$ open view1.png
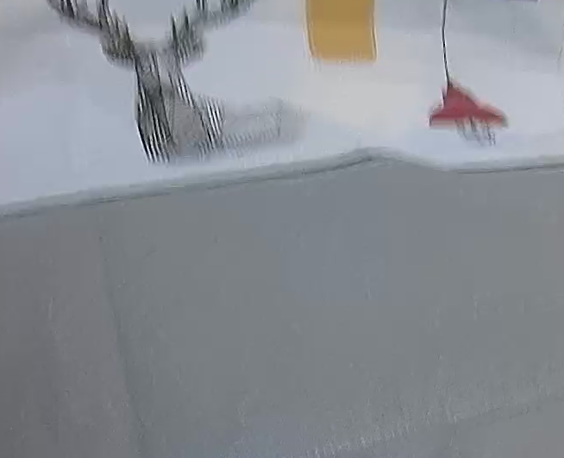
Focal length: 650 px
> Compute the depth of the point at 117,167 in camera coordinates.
16.6 inches
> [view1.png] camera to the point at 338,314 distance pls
13.4 inches
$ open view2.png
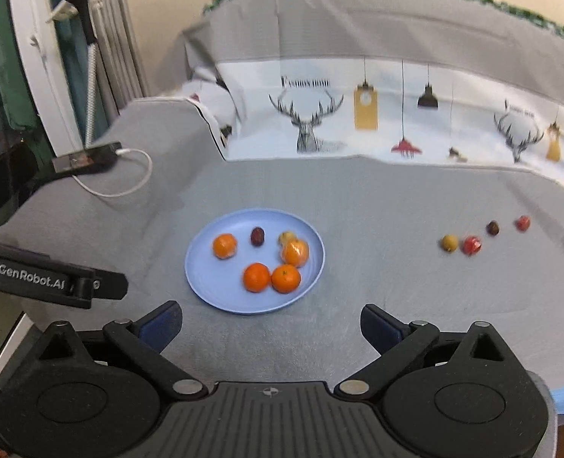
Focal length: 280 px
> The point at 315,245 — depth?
16.2 inches
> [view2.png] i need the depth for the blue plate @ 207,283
15.2 inches
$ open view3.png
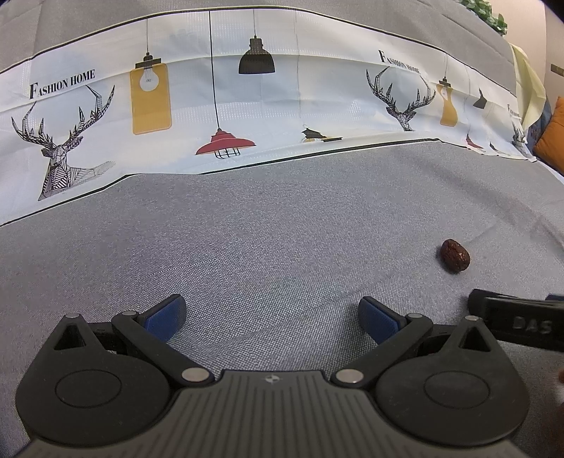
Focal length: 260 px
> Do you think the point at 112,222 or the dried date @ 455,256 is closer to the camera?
the dried date @ 455,256
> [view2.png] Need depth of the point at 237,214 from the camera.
18.3 inches
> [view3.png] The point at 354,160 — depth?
12.7 inches
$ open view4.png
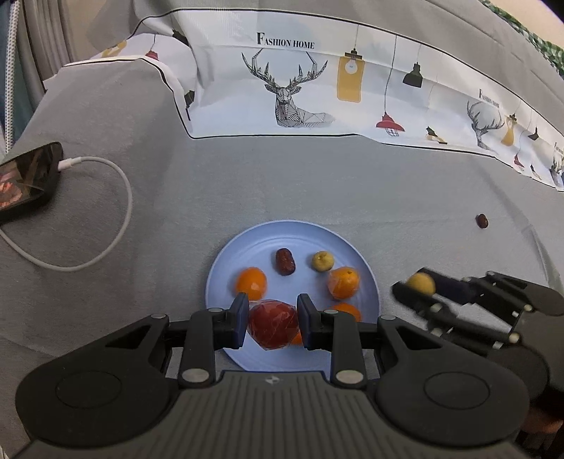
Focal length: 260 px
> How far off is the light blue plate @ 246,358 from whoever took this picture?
9.8 inches
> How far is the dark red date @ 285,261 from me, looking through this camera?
12.2 inches
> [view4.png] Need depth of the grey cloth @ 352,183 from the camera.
16.8 inches
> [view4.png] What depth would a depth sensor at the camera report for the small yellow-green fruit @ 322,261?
12.3 inches
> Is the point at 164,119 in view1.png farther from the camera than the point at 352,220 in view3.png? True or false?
true
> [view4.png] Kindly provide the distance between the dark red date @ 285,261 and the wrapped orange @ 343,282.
2.9 inches
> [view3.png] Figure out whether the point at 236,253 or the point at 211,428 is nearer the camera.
the point at 211,428
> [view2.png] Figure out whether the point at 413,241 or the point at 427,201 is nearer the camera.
the point at 413,241
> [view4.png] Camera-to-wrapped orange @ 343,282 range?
11.2 inches
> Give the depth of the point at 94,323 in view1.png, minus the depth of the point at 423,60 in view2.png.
-9.5 inches
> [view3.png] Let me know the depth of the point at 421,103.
17.5 inches
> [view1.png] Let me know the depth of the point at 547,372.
12.8 inches
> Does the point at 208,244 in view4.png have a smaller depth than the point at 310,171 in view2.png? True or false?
true
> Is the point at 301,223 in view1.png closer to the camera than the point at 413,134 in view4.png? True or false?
true
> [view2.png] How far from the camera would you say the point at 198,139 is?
22.3 inches
